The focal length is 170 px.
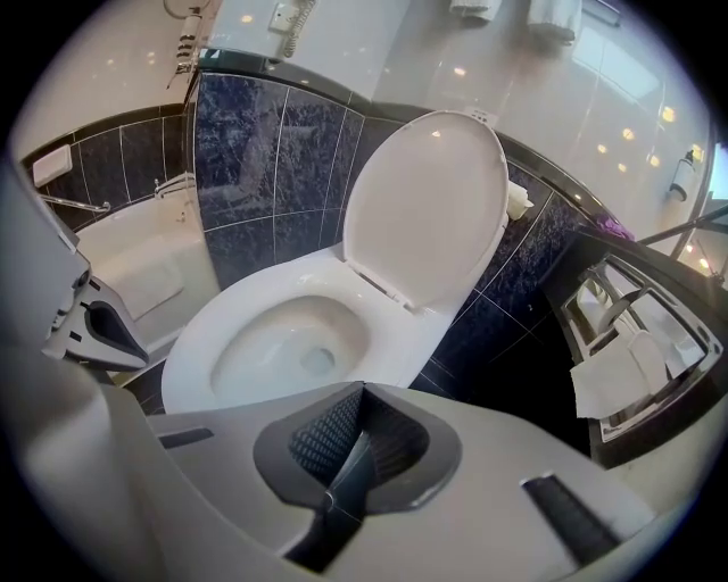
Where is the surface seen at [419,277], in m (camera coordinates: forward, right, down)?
(0.384, 0.123, -0.041)

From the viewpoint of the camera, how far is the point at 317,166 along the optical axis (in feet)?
1.71

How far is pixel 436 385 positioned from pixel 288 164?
1.03 meters

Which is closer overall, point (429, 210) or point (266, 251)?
point (429, 210)

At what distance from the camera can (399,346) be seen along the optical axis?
1.064ft

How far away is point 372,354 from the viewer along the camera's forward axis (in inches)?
12.20

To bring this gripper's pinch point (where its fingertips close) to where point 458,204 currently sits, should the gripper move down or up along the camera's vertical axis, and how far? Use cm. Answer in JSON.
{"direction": "up", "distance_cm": 24.2}

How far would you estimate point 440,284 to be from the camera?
359mm

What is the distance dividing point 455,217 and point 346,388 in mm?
365

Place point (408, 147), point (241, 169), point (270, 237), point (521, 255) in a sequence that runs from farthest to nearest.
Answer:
point (270, 237) → point (521, 255) → point (241, 169) → point (408, 147)

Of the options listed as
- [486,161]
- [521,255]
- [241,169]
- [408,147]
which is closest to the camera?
[486,161]

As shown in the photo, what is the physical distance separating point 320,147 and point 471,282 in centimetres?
64.8

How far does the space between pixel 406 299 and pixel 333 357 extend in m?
0.27

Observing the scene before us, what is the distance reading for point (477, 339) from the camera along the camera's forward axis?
24.12 inches

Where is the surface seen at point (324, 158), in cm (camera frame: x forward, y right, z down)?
(51.6, -14.7, -49.8)

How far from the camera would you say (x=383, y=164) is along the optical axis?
0.35m

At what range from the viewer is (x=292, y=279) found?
39.8cm

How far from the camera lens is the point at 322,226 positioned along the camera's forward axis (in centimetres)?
74.3

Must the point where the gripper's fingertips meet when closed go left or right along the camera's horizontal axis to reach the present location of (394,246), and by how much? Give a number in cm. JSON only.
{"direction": "right", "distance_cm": 7.5}

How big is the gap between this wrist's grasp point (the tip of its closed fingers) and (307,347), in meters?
0.40

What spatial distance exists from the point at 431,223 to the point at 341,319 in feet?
1.05

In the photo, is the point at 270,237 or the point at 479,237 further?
the point at 270,237

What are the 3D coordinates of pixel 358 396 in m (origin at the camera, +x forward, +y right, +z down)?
(0.099, -0.004, 0.063)

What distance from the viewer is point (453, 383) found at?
719 millimetres

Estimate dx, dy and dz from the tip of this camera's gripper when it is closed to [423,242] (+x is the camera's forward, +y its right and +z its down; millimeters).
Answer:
(256, 136, -172)

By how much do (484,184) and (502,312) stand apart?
1.472 ft

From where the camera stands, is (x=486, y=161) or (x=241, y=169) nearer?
(x=486, y=161)
